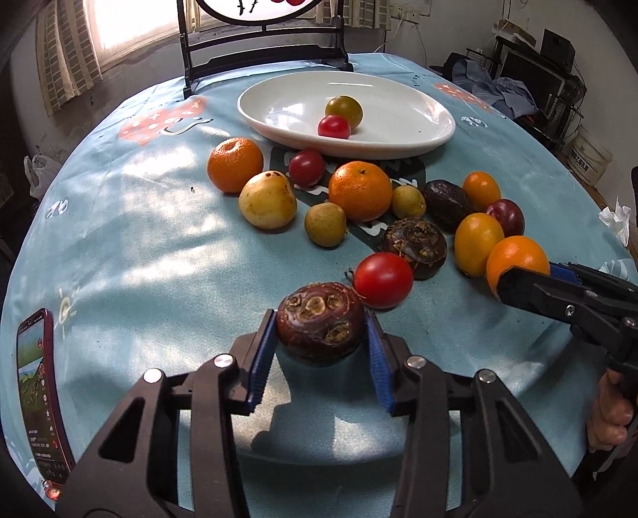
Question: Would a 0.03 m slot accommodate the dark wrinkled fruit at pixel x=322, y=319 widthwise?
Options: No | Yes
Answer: No

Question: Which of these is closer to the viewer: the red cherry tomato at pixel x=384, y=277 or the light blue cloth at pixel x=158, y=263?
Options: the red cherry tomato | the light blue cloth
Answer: the red cherry tomato

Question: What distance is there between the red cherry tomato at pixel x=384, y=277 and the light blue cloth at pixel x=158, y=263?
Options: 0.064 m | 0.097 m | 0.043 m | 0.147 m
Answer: 0.147 m

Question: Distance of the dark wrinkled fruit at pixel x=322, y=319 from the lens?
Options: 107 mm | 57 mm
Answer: 107 mm

